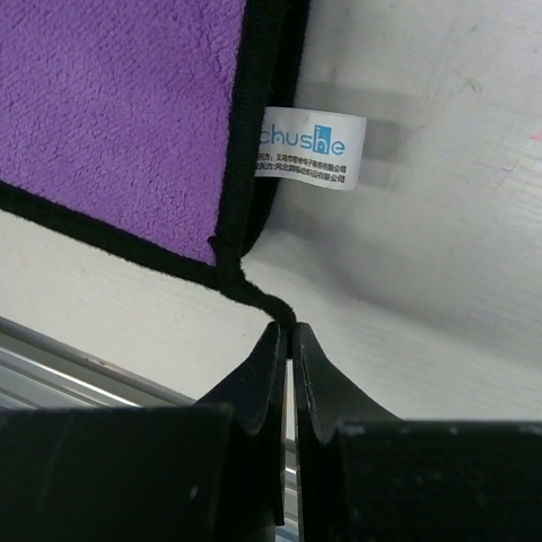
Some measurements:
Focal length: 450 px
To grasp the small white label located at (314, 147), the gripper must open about 2.0cm.
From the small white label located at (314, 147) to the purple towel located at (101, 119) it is 6.9cm.
